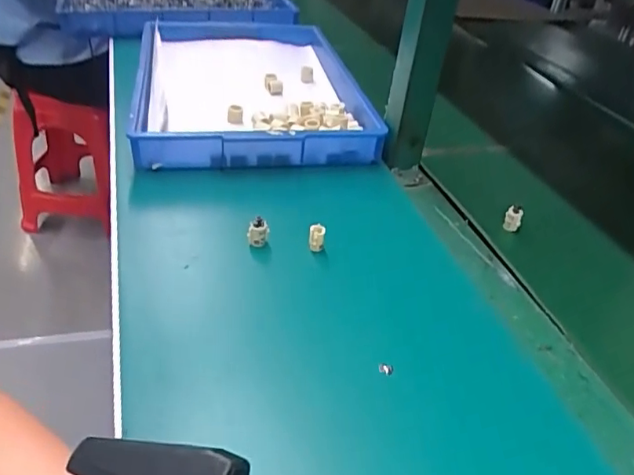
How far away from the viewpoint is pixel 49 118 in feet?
5.694

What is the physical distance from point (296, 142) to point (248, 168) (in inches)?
2.76

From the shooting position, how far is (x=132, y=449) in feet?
0.735

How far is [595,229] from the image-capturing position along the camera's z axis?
38.69 inches

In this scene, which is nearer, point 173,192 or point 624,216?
point 173,192

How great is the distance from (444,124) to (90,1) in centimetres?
88.8

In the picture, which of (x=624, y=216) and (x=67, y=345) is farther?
(x=624, y=216)

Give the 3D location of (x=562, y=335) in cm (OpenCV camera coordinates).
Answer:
(20.5, 8.1, 45.6)

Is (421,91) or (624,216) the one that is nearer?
(421,91)

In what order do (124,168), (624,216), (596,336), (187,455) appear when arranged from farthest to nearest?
(596,336), (624,216), (124,168), (187,455)

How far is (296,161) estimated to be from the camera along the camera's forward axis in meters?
0.643

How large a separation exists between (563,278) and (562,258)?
0.054 m

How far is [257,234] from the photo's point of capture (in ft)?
1.658

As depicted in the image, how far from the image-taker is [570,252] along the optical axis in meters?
1.019

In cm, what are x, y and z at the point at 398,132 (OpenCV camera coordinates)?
(9.6, -12.2, 63.9)

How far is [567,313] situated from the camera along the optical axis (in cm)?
110.4

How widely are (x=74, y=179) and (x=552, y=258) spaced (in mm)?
1827

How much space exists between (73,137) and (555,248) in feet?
5.146

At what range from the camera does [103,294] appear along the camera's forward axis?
181.8cm

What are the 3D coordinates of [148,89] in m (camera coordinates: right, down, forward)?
(-0.223, -0.196, 0.725)

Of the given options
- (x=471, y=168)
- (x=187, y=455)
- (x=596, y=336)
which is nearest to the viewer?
(x=187, y=455)

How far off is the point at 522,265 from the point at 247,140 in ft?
2.127

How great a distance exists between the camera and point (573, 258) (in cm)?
102.8
